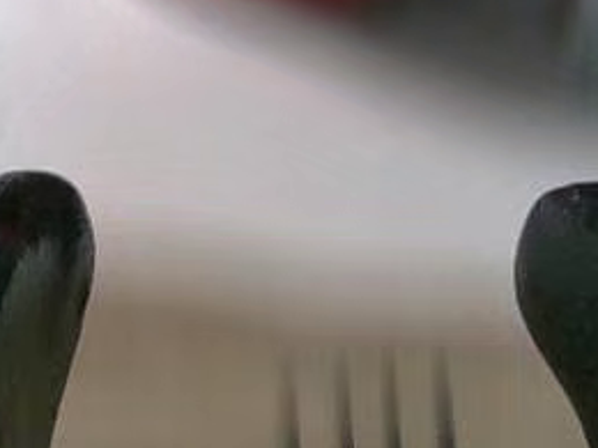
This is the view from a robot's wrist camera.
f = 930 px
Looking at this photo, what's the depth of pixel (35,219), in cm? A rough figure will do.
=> 9
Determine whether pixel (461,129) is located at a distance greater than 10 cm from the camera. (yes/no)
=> yes
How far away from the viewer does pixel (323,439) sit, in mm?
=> 139
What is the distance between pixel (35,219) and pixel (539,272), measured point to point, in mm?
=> 53
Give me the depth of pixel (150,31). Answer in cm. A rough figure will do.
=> 24
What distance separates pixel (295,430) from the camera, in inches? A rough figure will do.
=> 5
